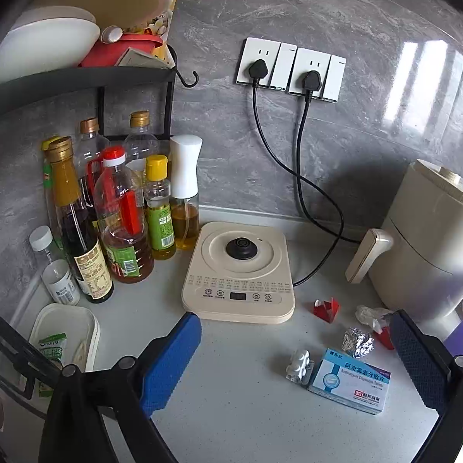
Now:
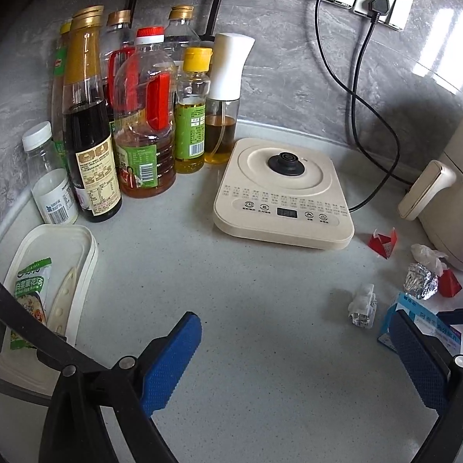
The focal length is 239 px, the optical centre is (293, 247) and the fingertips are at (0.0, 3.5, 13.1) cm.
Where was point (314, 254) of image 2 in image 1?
[262, 327]
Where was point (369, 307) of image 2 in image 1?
[302, 369]
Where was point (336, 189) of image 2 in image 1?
[284, 266]
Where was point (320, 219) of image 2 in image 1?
[265, 299]
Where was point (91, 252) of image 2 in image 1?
[95, 329]
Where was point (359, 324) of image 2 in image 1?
[296, 382]
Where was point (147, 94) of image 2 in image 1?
[120, 208]
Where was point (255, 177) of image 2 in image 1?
[214, 265]
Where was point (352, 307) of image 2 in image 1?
[288, 370]
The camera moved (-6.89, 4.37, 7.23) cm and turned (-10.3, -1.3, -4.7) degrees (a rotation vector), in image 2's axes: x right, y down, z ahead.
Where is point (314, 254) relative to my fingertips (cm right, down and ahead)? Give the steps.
Same point in image 1: (262, 327)
Lens distortion: small
Without the rotation = (262, 327) rotated by (10.3, 1.3, 4.7) degrees = (264, 279)
Parallax in x = 264 − 314 = -50 px
Pixels from centre = 264 − 293 = -29 px
Depth = (focal length × move right − pixels from centre × move ahead) ÷ parallax = (239 × (-6.89) − (-29) × 7.23) ÷ (-50) = (-1646.71 − (-209.67)) ÷ (-50) = -1437.04 ÷ (-50) = 28.7 cm
Right of the camera = (x − centre x) × depth ÷ focal length = (314 − 293) × 28.7 ÷ 239 = 2.5 cm
Down from the camera = (y − centre y) × depth ÷ focal length = (254 − 247) × 28.7 ÷ 239 = 0.8 cm
Offset = (right, down, depth) − fingertips = (2.5, 0.8, 28.7) − (0.0, 3.5, 13.1) = (2.5, -2.7, 15.6) cm
Between the fingers? no
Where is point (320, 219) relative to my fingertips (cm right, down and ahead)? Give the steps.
Same point in image 1: (265, 299)
Lens distortion: small
Without the rotation = (265, 299) rotated by (10.3, 1.3, 4.7) degrees = (269, 253)
Parallax in x = 269 − 320 = -51 px
Pixels from centre = 269 − 293 = -24 px
Depth = (focal length × move right − pixels from centre × move ahead) ÷ parallax = (239 × (-6.89) − (-24) × 7.23) ÷ (-51) = (-1646.71 − (-173.52)) ÷ (-51) = -1473.19 ÷ (-51) = 28.9 cm
Right of the camera = (x − centre x) × depth ÷ focal length = (320 − 293) × 28.9 ÷ 239 = 3.3 cm
Down from the camera = (y − centre y) × depth ÷ focal length = (219 − 247) × 28.9 ÷ 239 = -3.4 cm
Offset = (right, down, depth) − fingertips = (3.3, -3.4, 28.9) − (0.0, 3.5, 13.1) = (3.3, -6.9, 15.8) cm
Between the fingers? no
